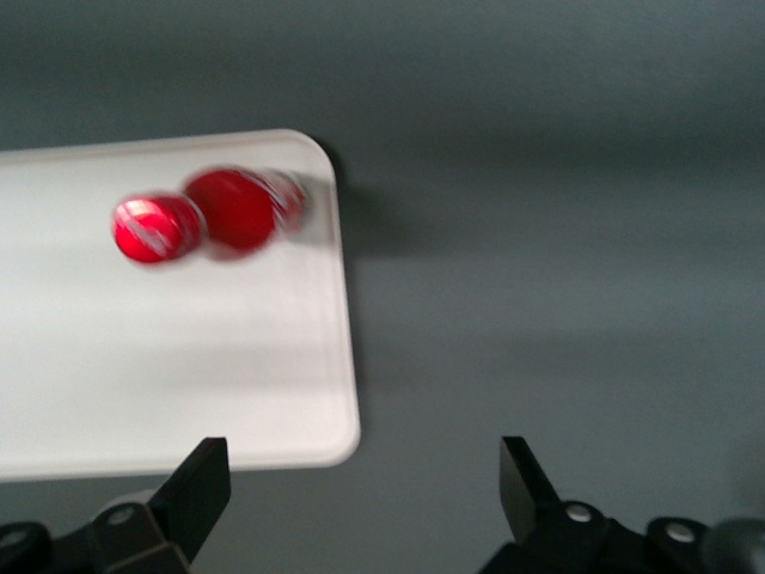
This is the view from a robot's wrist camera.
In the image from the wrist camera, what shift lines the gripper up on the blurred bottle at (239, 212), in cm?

5.8 centimetres to the left, 8.0 centimetres up

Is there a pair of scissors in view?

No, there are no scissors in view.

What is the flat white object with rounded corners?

A white tray

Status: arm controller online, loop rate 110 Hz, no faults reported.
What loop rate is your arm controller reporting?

My arm controller is reporting a loop rate of 110 Hz.

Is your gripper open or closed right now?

It is open

